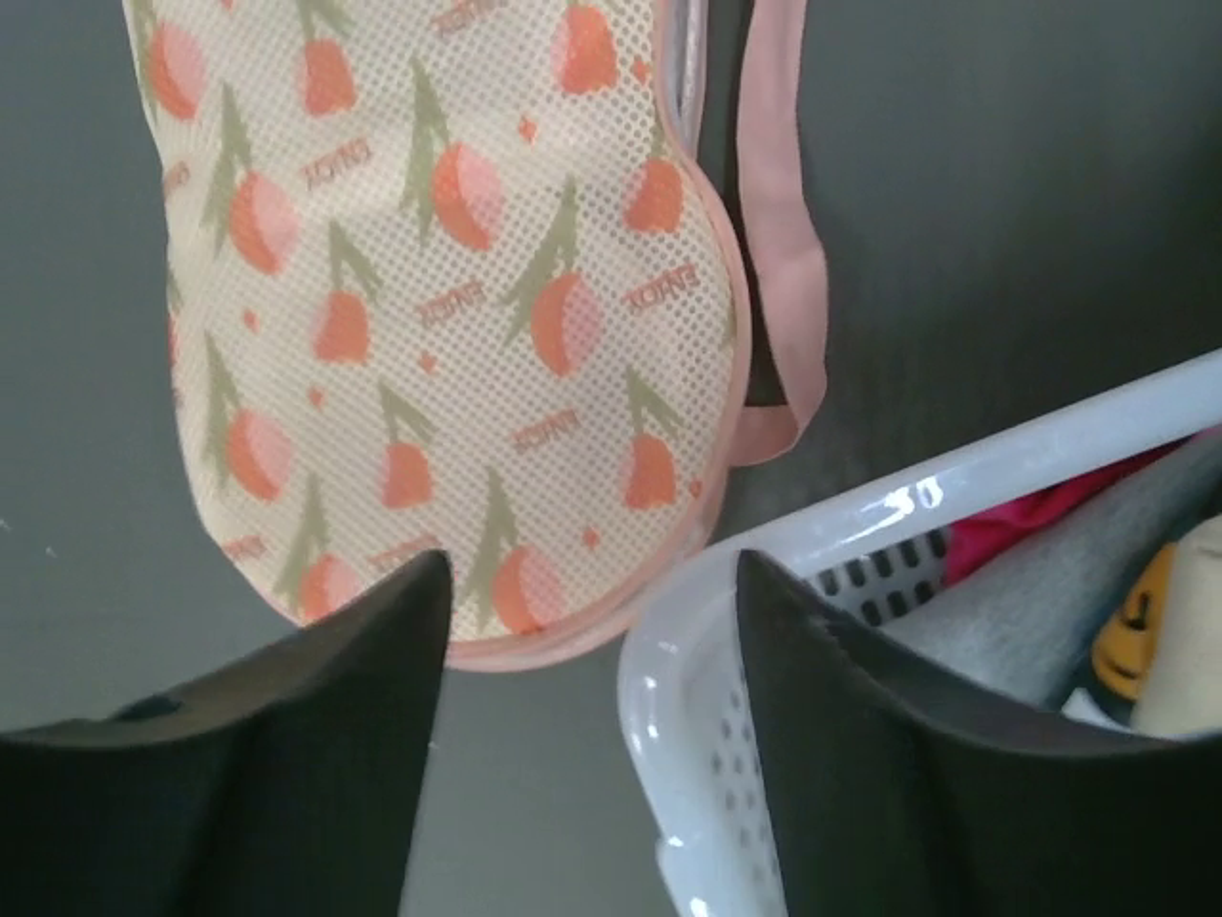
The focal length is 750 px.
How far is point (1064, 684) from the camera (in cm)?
18.7
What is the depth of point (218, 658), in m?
0.293
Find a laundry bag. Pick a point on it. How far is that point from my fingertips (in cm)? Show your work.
Where the fingertips would meet: at (592, 566), depth ≈ 14.9 cm
Laundry bag: at (461, 310), depth ≈ 23.1 cm
Forward = object depth - fingertip depth = 23.1 - 14.9 = 8.2 cm
Right of the fingertips ≈ -4.3 cm
Down from the fingertips ≈ -6.8 cm
Distance = sqrt(forward^2 + right^2 + down^2) = sqrt(8.2^2 + (-4.3)^2 + (-6.8)^2) = 11.5 cm
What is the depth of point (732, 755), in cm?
18.9
